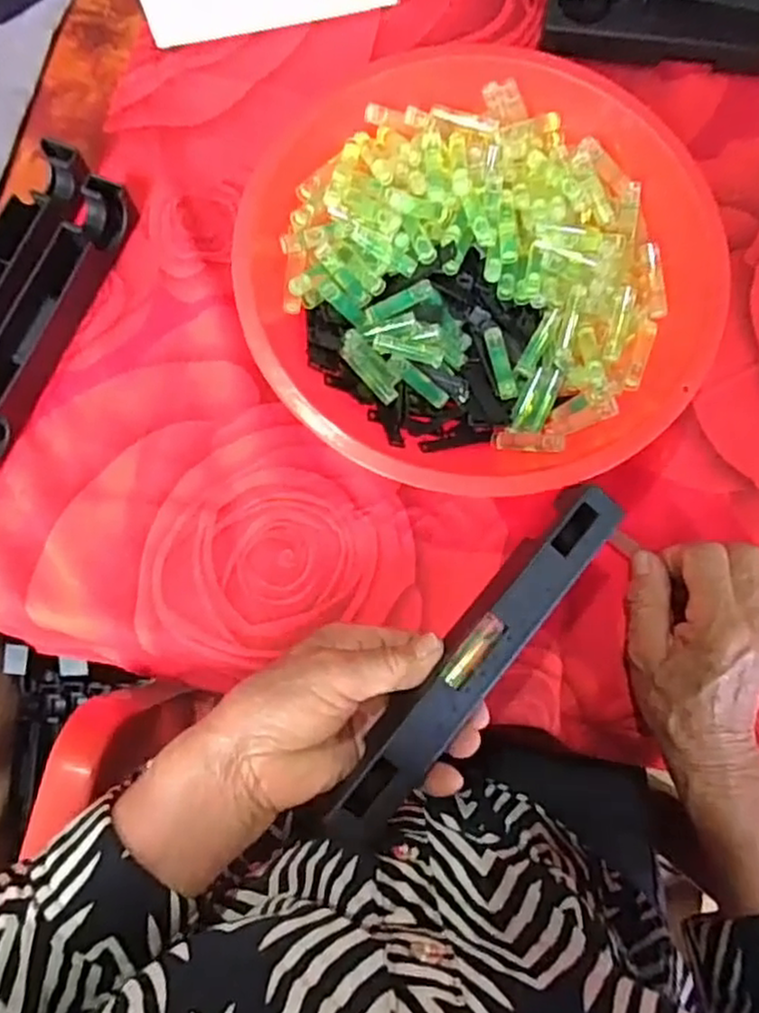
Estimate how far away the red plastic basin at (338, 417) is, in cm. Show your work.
Opposite edges: (231, 270), (731, 273)
Actual span ≈ 28.6 cm
Apparent span = √((731 − 231)² + (273 − 270)²) = 500 px
Focal length ≈ 710 px
Depth = focal length × actual span ÷ apparent span = 710 × 28.6 ÷ 500 = 40.6 cm
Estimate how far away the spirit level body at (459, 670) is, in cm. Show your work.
Opposite edges: (599, 489), (332, 837)
Actual span ≈ 20.2 cm
Apparent span = √((599 − 332)² + (837 − 489)²) = 439 px
Depth = focal length × actual span ÷ apparent span = 710 × 20.2 ÷ 439 = 32.7 cm
